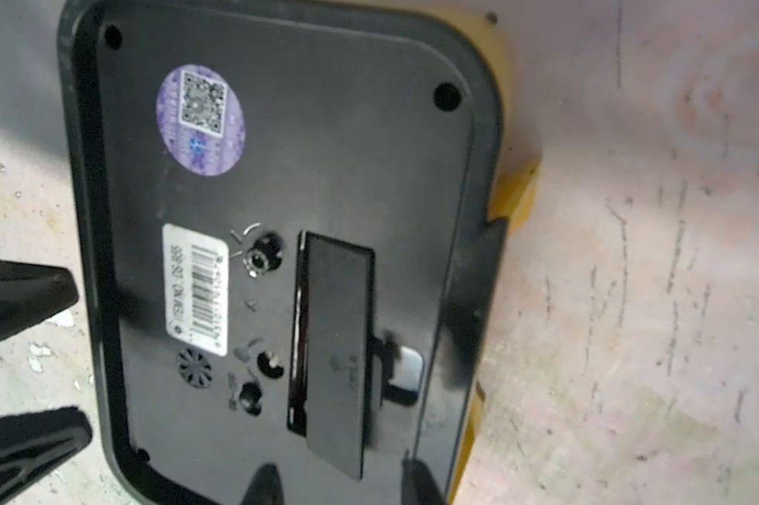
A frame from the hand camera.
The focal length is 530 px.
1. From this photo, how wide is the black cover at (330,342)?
Roughly 0.016 m.
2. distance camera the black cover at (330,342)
The black cover at (330,342) sits about 0.125 m away.
